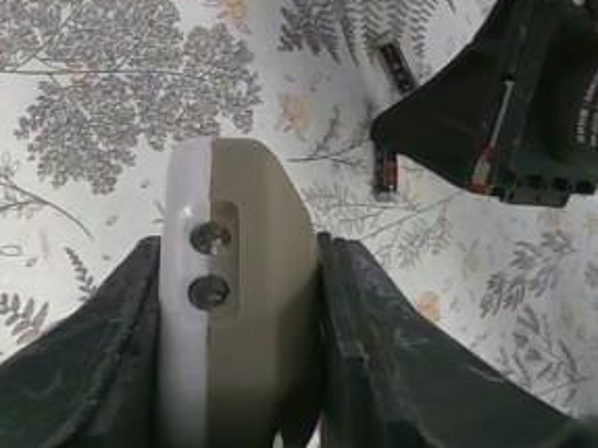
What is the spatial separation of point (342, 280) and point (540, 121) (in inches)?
10.28

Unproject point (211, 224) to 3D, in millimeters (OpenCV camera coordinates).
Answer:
(-12, 0, 118)

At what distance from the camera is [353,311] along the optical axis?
0.11m

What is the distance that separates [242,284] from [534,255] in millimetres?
456

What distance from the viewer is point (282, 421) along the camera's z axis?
114mm

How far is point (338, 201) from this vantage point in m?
0.44

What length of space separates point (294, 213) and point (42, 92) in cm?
23.2

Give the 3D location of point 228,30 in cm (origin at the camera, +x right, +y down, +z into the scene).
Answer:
(-3.2, -8.7, 39.3)

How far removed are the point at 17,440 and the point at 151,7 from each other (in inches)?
12.48

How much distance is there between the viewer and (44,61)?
0.33 meters

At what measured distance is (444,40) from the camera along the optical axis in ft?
1.64

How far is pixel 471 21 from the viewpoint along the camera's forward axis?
20.32 inches

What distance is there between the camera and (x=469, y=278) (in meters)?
0.50

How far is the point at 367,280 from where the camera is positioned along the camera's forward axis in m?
0.12

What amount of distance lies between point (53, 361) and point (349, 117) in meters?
0.36

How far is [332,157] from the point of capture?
0.43m

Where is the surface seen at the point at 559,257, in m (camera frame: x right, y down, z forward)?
(0.161, 0.019, 0.564)

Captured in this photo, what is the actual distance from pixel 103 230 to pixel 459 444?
29.1 cm
